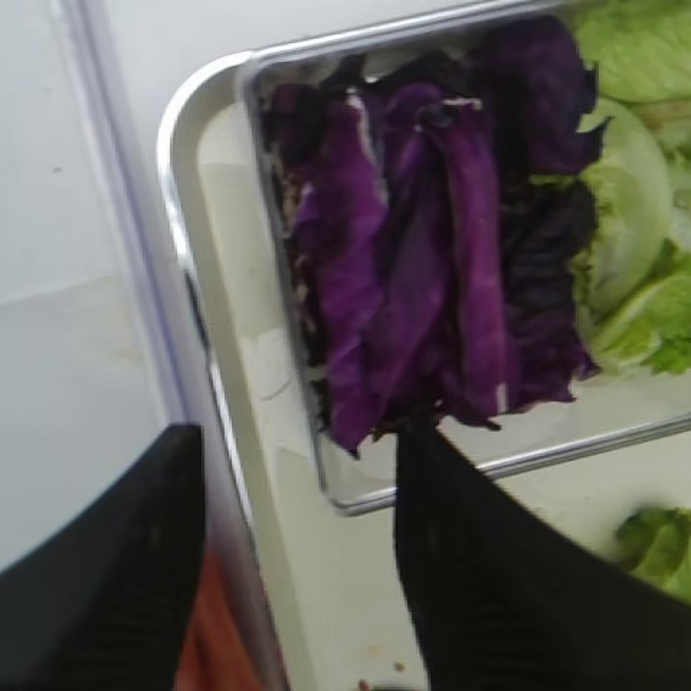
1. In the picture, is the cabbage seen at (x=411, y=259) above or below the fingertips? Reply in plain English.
In the picture, the cabbage seen at (x=411, y=259) is above the fingertips.
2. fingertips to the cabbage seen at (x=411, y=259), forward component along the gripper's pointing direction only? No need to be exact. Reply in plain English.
About 106 millimetres.
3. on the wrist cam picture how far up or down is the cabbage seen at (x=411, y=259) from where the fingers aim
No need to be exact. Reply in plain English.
You need 6 millimetres up.
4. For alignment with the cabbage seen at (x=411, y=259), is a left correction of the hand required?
no
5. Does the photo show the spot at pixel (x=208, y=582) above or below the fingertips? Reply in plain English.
In the photo, the spot at pixel (x=208, y=582) is below the fingertips.
